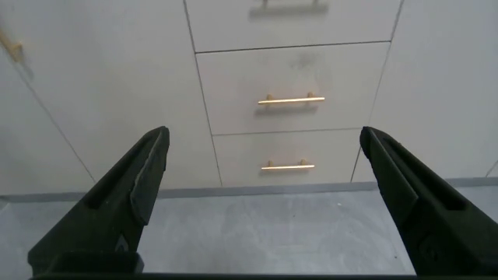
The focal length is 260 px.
**Suppose a fan blew on the drawer seen at (x=332, y=71) from the side that faces the centre of the picture. Which way would it get pushed, right or left?**
Right

**Want the drawer seen at (x=332, y=71) farther from the image centre? Push it from which side, right or left?**
Left

